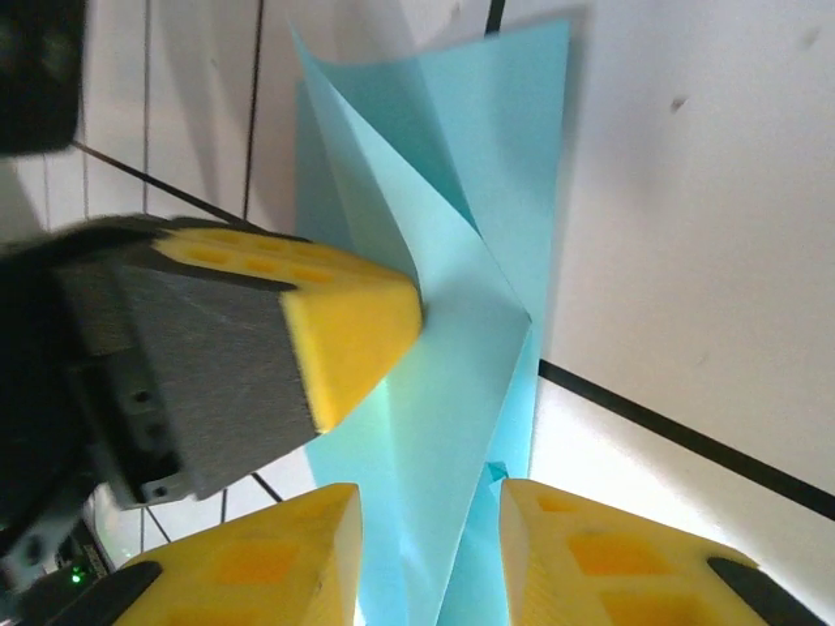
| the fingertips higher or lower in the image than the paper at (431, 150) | lower |
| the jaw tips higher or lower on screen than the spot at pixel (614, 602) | higher |
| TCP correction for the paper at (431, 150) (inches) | right 0.0 / up 2.1 |
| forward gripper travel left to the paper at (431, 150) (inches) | 2.6 |
